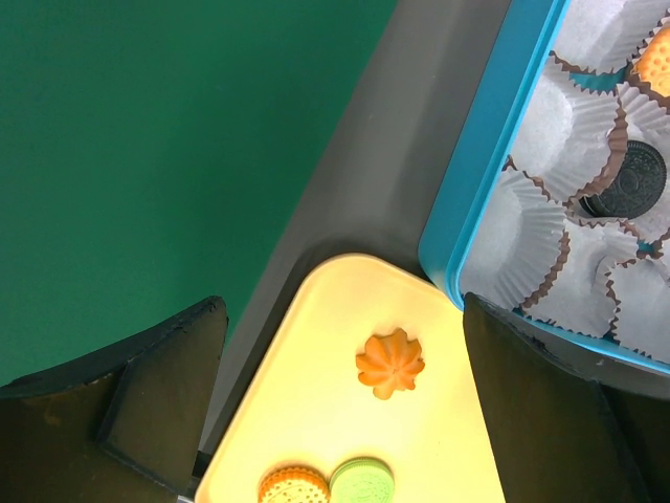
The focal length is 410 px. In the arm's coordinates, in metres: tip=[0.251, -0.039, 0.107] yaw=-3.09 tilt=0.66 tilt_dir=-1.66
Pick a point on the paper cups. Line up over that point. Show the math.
Paper cups: pixel (544, 225)
Going straight down, the gripper lands at: (328, 251)
Error right in the picture: about 0.119 m
Error up in the picture: about 0.015 m
Picture right, in the arm's axes = (cos(yaw), sin(yaw)) = (cos(-3.09), sin(-3.09)) = (-0.999, -0.052)
Picture up, in the arm's axes = (-sin(yaw), cos(yaw)) = (0.052, -0.999)
Move = error right * picture right + error up * picture up = 0.119 * (-0.999, -0.052) + 0.015 * (0.052, -0.999) = (-0.118, -0.021) m
Target = tip + move = (0.251, -0.039) + (-0.118, -0.021) = (0.133, -0.060) m
Distance to move = sqrt((-0.118)^2 + (-0.021)^2) = 0.120 m
Lined up already (within 0.02 m)? 0.120 >= 0.02, so no
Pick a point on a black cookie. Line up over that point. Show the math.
Black cookie: pixel (634, 180)
Going straight down, the gripper lands at: (328, 251)
Error right in the picture: about 0.170 m
Error up in the picture: about 0.039 m
Picture right, in the arm's axes = (cos(yaw), sin(yaw)) = (cos(-3.09), sin(-3.09)) = (-0.999, -0.052)
Picture up, in the arm's axes = (-sin(yaw), cos(yaw)) = (0.052, -0.999)
Move = error right * picture right + error up * picture up = 0.170 * (-0.999, -0.052) + 0.039 * (0.052, -0.999) = (-0.168, -0.048) m
Target = tip + move = (0.251, -0.039) + (-0.168, -0.048) = (0.083, -0.087) m
Distance to move = sqrt((-0.168)^2 + (-0.048)^2) = 0.175 m
Lined up already (within 0.02 m)? 0.175 >= 0.02, so no
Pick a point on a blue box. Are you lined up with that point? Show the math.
Blue box: pixel (482, 157)
Going straight down, the gripper lands at: (328, 251)
Error right in the picture: about 0.071 m
Error up in the picture: about 0.052 m
Picture right, in the arm's axes = (cos(yaw), sin(yaw)) = (cos(-3.09), sin(-3.09)) = (-0.999, -0.052)
Picture up, in the arm's axes = (-sin(yaw), cos(yaw)) = (0.052, -0.999)
Move = error right * picture right + error up * picture up = 0.071 * (-0.999, -0.052) + 0.052 * (0.052, -0.999) = (-0.068, -0.056) m
Target = tip + move = (0.251, -0.039) + (-0.068, -0.056) = (0.183, -0.095) m
Distance to move = sqrt((-0.068)^2 + (-0.056)^2) = 0.088 m
Lined up (within 0.02 m)? 0.088 >= 0.02, so no
